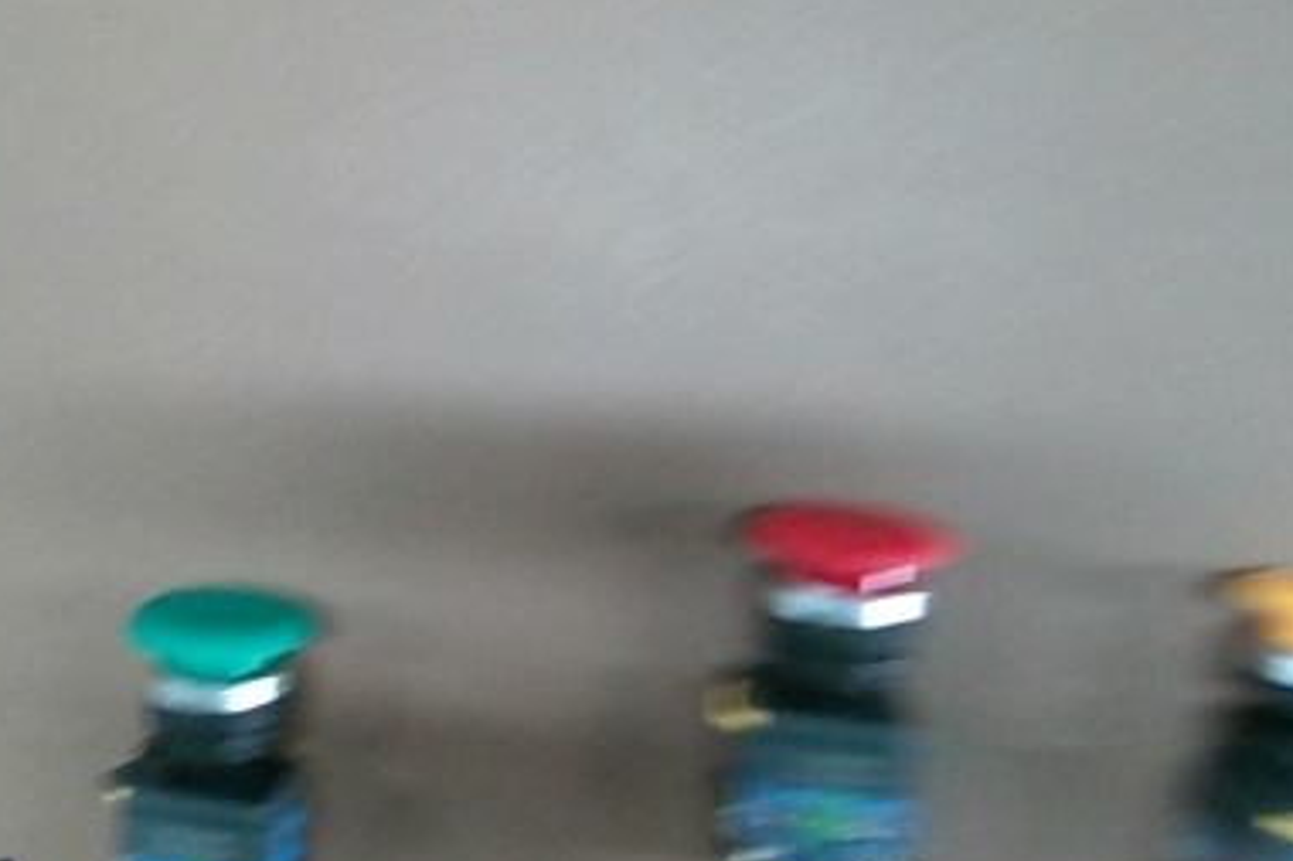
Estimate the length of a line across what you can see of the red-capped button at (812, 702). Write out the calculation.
True span ≈ 4.1 cm
Edges: (714, 690), (913, 716)
Span in the image = sqrt((913 - 714)^2 + (716 - 690)^2) = 201 px
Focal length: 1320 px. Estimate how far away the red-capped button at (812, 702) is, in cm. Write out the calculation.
Distance from the camera = focal length * true span / span in the image = 1320 * 4.1 / 201 = 26.9 cm
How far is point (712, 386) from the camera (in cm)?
28.7
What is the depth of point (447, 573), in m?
0.30
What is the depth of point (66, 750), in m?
0.31
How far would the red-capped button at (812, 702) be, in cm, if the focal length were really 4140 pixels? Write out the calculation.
Distance from the camera = focal length * true span / span in the image = 4140 * 4.1 / 201 = 84.4 cm
